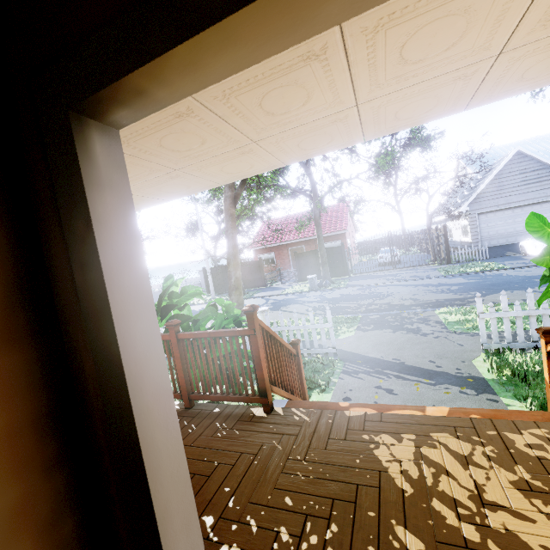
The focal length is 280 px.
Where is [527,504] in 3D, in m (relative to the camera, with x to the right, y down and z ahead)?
(1.44, 1.32, 1.57)

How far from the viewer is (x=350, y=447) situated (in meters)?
2.25

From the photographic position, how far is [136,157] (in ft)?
8.67

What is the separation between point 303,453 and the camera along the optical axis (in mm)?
2277

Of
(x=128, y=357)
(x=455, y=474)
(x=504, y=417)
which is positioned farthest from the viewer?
(x=504, y=417)

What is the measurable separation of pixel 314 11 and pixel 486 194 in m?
23.8

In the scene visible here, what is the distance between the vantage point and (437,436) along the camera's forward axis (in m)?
2.20

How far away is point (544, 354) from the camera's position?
9.73 feet

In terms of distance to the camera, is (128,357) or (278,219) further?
(278,219)

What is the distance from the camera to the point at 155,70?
2.08 ft

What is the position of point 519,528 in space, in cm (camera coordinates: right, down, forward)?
(130, 135, 146)

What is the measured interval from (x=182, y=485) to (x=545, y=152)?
116 feet

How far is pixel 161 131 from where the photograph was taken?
223cm

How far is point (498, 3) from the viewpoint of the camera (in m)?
1.52

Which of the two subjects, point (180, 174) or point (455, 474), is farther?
point (180, 174)

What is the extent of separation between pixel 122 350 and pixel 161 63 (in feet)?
2.37

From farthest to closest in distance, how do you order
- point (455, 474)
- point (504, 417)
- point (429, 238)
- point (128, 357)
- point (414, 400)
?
point (429, 238)
point (414, 400)
point (504, 417)
point (455, 474)
point (128, 357)

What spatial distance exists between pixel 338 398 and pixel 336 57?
4.37 meters

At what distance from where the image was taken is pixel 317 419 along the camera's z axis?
2691 mm

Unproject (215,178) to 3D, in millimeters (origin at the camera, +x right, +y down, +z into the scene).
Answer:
(-797, -1291, 3672)

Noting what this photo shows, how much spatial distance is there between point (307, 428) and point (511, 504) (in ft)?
4.81

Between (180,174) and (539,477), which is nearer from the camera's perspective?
(539,477)

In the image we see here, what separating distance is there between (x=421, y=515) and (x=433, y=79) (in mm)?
3034
